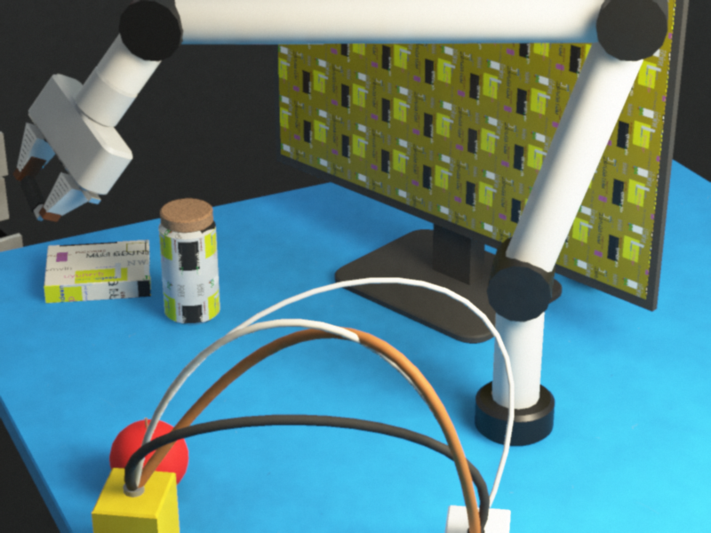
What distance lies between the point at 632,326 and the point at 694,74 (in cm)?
329.1

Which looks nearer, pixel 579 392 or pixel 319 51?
pixel 579 392

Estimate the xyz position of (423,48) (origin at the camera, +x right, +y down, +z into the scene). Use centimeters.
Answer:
(7.2, -23.1, 165.2)

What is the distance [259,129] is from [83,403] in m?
2.945

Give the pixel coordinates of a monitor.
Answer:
(479,162)

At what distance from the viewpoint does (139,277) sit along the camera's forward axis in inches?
68.41

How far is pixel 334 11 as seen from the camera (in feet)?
4.442

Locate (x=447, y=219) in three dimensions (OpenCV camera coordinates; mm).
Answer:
(101, -51, 1718)

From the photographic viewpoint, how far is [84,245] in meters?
1.806

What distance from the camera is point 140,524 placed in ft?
4.188

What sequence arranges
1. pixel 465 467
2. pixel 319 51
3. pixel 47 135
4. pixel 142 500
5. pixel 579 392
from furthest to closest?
pixel 319 51
pixel 579 392
pixel 47 135
pixel 142 500
pixel 465 467

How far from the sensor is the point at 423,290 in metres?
1.736

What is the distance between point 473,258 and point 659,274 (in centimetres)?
25.4

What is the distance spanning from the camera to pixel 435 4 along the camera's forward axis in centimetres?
133.0

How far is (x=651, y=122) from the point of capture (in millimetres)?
1481

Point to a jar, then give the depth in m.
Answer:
(189,261), 1.645 m

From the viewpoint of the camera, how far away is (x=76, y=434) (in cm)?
150.6

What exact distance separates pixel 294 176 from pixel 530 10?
113.47 inches

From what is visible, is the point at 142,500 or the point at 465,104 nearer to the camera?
the point at 142,500
